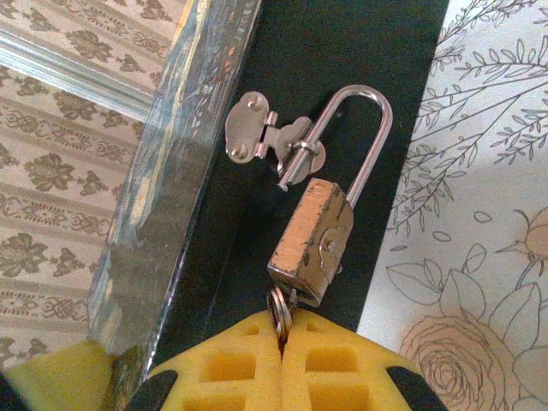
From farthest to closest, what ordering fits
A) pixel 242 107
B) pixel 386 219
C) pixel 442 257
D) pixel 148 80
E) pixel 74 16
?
pixel 148 80 > pixel 74 16 > pixel 386 219 > pixel 442 257 > pixel 242 107

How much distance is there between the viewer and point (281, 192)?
10.9cm

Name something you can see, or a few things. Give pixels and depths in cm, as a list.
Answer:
- key (280, 310): 8.3 cm
- padlock (312, 242): 8.1 cm
- silvery hasp (271, 139): 10.2 cm

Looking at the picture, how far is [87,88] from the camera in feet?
2.006

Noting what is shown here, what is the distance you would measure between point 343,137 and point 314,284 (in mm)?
62

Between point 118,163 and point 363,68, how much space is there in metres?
0.607

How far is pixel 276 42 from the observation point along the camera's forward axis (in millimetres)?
105

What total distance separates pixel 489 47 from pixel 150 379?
159 mm

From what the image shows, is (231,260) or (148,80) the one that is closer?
(231,260)

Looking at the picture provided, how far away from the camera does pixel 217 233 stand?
0.099 m

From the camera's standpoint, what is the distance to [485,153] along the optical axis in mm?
120

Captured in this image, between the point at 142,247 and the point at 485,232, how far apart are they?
131 mm

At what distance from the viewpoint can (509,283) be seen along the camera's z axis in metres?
0.102

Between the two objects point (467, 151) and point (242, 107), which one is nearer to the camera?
point (242, 107)

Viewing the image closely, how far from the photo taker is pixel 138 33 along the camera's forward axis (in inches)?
20.36

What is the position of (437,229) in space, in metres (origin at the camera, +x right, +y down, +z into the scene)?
(0.062, 0.009, 0.127)

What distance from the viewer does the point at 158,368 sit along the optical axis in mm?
66

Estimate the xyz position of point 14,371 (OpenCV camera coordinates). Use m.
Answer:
(-0.075, 0.048, 0.095)
